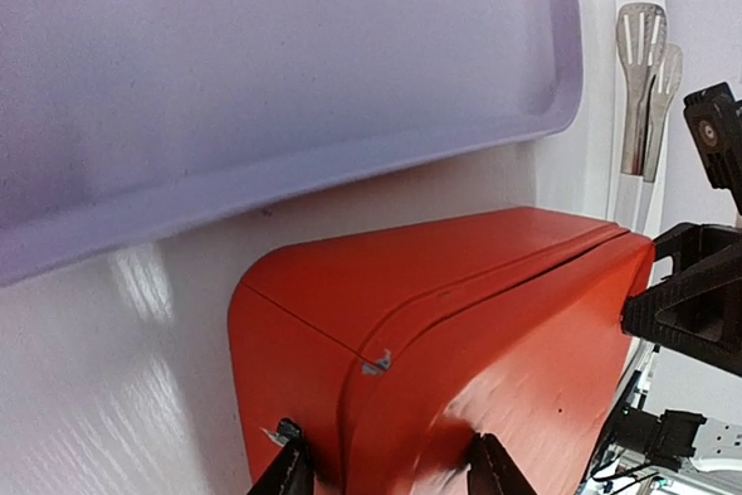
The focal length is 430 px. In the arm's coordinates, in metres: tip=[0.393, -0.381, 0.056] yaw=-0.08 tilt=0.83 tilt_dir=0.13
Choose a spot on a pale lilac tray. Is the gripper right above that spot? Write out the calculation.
Pale lilac tray: pixel (199, 82)
Spot straight below the gripper: (389, 460)
Offset right in the image: about -0.013 m
Offset up in the image: about 0.087 m
Image right, in the arm's axes = (cos(yaw), sin(yaw)) = (cos(-0.08), sin(-0.08)) = (0.997, -0.080)
Image up, in the arm's axes = (-sin(yaw), cos(yaw)) = (0.080, 0.997)
Move = offset right * image right + offset up * image up = -0.013 * (0.997, -0.080) + 0.087 * (0.080, 0.997) = (-0.006, 0.088) m
New position = tip + move = (0.393, -0.381) + (-0.006, 0.088) = (0.387, -0.293) m
Length of the move = sqrt((-0.006)^2 + 0.088^2) = 0.088 m
Lined up (within 0.02 m)? 0.088 >= 0.02, so no
